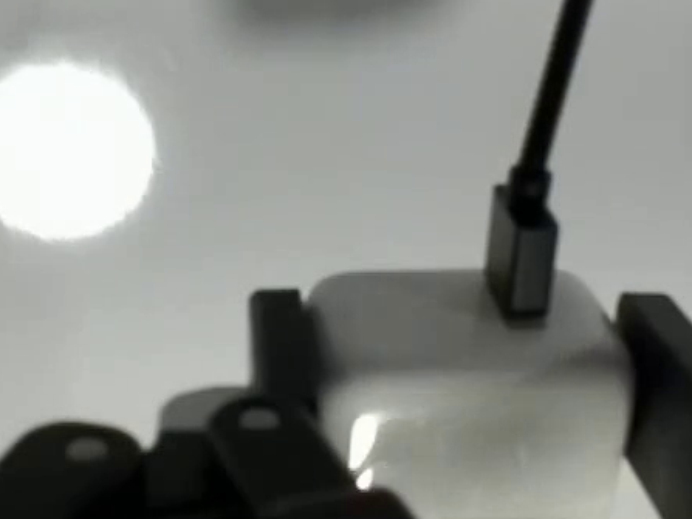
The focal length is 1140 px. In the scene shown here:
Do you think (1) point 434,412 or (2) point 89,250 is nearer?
(1) point 434,412

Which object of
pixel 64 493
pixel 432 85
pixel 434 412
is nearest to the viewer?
pixel 64 493

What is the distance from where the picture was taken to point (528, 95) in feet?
0.81

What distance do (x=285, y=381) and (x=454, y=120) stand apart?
0.12 m

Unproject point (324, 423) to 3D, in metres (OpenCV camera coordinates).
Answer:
(-0.003, 0.022, 0.151)

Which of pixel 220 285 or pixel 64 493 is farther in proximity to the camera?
pixel 220 285

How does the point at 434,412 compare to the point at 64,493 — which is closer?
the point at 64,493

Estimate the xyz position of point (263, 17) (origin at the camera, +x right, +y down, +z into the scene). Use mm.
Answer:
(-16, -48, 222)

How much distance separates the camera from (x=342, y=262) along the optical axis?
263 millimetres

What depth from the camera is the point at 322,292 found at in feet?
0.54

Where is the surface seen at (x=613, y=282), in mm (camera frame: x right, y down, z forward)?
(66, 6, 288)

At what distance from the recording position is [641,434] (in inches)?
6.28

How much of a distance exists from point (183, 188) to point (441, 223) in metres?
0.06

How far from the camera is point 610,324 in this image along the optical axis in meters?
0.17

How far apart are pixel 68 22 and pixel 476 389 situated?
112mm

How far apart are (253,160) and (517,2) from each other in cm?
6.4

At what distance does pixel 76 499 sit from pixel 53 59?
0.13 metres

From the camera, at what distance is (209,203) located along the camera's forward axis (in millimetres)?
245

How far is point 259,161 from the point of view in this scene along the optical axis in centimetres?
24.2

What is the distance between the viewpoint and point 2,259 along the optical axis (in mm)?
241

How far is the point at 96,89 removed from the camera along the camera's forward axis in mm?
222

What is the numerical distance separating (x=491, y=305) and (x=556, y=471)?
0.03 meters

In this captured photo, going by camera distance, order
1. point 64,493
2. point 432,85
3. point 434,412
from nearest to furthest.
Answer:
1. point 64,493
2. point 434,412
3. point 432,85
